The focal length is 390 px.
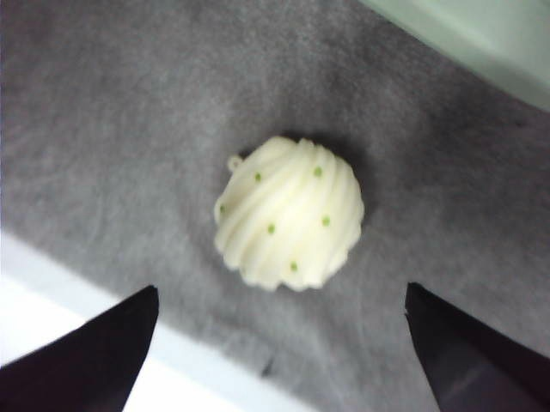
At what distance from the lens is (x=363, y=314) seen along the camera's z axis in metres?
0.167

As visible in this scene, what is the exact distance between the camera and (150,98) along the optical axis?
0.156 m

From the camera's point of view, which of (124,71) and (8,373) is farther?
(124,71)

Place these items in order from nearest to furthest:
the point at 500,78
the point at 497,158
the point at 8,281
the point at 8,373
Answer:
the point at 8,373
the point at 500,78
the point at 497,158
the point at 8,281

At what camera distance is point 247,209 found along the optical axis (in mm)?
138

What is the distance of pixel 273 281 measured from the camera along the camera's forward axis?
0.461 feet

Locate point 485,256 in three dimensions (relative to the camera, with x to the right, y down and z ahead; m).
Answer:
(0.084, 0.021, 0.160)

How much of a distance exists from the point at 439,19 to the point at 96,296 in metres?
0.167

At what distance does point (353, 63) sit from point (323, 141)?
0.032m

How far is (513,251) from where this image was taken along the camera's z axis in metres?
0.159

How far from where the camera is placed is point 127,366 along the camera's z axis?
0.336ft

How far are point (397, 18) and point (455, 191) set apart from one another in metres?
0.078

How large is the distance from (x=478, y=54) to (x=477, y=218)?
0.078m

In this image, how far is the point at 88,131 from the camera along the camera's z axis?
16.0cm

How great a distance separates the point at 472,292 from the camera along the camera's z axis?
0.163 m

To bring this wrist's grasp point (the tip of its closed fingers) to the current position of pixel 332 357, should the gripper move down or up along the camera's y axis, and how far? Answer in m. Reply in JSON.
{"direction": "down", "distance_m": 0.038}

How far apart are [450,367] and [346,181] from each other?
0.067m

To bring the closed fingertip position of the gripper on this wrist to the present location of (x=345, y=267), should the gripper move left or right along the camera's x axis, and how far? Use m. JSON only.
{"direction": "right", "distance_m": 0.026}

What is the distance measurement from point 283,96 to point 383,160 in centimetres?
4.8

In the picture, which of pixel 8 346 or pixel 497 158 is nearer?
pixel 497 158

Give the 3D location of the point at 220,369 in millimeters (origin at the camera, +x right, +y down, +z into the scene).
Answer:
(-28, 74, 175)

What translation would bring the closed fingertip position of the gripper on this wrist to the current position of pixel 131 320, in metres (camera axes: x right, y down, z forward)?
(-0.041, 0.001, -0.020)

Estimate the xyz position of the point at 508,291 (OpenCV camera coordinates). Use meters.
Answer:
(0.094, 0.036, 0.162)

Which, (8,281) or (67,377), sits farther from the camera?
(8,281)

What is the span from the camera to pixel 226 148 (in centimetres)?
15.8

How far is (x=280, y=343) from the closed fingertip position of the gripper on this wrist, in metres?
0.058

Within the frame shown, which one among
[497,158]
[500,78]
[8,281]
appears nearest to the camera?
[500,78]
